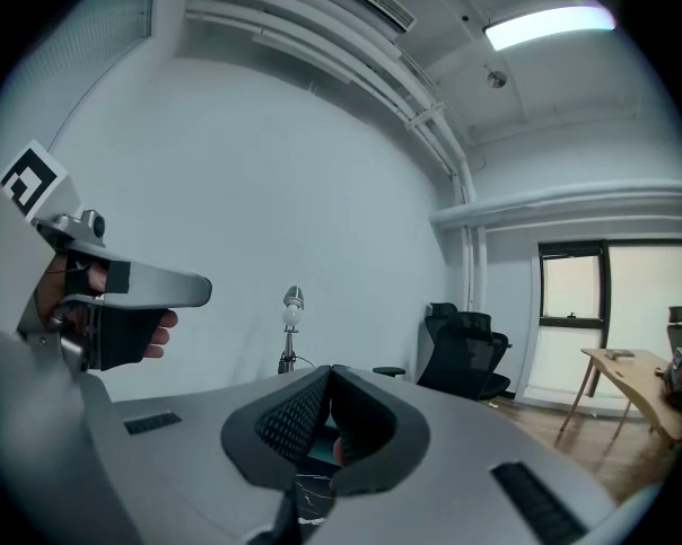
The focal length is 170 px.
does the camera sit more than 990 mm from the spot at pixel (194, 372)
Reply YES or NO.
NO
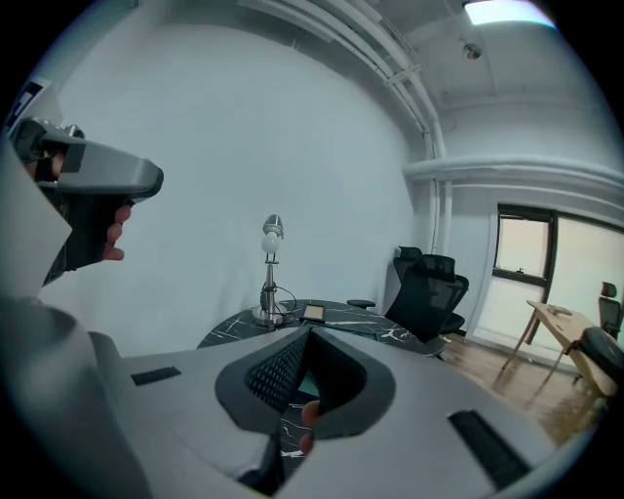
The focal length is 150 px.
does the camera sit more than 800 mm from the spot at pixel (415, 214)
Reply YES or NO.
YES
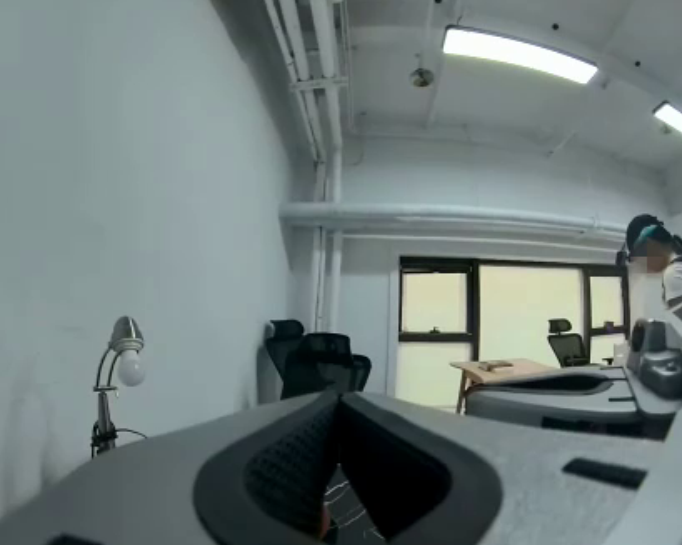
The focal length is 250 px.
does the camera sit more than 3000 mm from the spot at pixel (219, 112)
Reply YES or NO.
NO
